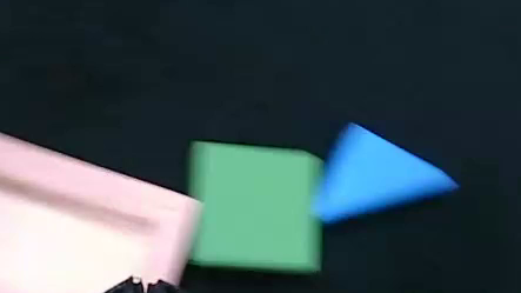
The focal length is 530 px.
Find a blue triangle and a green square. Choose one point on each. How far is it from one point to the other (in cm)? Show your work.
Blue triangle: at (371, 174), depth ~ 16.5 cm
Green square: at (259, 224), depth ~ 15.6 cm
Gap in the image plane ~ 3.9 cm
Depth gap = 16.5 - 15.6 = 0.9 cm
Straight-line distance = sqrt(gap in the image plane**2 + depth gap**2) = sqrt(3.9**2 + 0.9**2) = 4.0 cm
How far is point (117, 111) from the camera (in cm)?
16.6
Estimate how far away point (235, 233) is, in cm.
15.4
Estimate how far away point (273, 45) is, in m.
0.180
